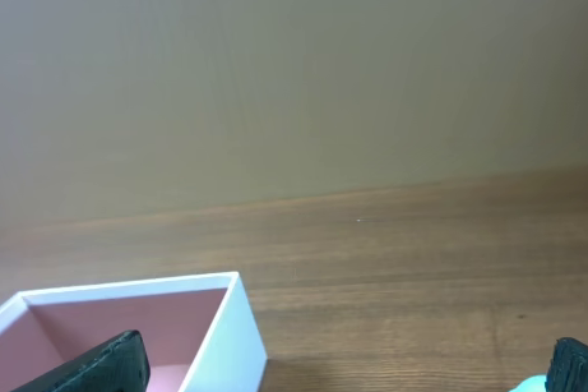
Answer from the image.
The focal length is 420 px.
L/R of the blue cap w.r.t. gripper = Right.
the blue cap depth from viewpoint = 9 inches.
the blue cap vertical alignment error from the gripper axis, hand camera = 5 inches down.
